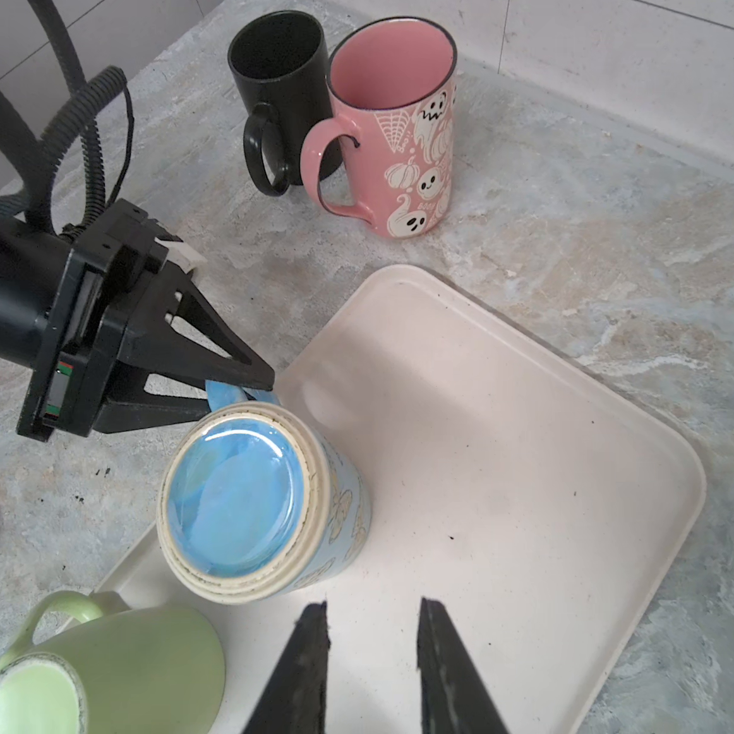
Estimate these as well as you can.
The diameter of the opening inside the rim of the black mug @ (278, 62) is 7.5 centimeters.
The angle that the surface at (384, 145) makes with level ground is 88 deg.
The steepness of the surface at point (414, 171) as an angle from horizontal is 88 deg.
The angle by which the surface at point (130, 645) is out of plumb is 7 deg.
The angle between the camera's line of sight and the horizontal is 64 deg.
